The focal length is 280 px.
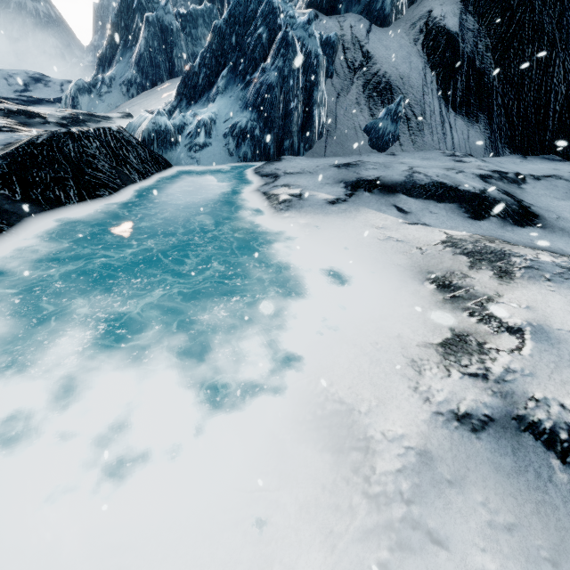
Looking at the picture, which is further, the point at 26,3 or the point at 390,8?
the point at 26,3

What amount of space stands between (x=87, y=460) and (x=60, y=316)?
2.23 meters

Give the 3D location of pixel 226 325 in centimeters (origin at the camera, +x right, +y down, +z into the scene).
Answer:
(-78, 54, 381)

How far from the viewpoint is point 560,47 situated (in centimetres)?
1382

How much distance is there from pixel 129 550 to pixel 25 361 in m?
2.43

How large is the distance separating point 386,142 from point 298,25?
264 inches

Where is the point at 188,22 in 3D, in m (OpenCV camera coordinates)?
(-7.38, -20.03, 21.77)

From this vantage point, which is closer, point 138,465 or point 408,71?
point 138,465

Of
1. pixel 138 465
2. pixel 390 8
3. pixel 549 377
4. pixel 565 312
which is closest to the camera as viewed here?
pixel 138 465

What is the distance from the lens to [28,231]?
532cm

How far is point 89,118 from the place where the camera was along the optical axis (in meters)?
14.8

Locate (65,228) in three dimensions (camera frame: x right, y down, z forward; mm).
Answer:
(-4429, -1141, 5750)

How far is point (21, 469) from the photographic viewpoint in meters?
2.29

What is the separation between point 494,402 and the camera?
262 cm

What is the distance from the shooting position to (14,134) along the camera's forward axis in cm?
1026

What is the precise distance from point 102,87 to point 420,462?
85.2 ft

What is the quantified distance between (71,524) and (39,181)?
273 inches

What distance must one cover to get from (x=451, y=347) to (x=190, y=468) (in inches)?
115

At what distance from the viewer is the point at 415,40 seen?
575 inches

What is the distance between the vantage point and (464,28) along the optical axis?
14.3m

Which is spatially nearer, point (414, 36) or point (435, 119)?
point (435, 119)

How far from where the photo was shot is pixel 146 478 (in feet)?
7.47

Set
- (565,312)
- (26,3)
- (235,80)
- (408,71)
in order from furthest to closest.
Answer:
(26,3)
(408,71)
(235,80)
(565,312)
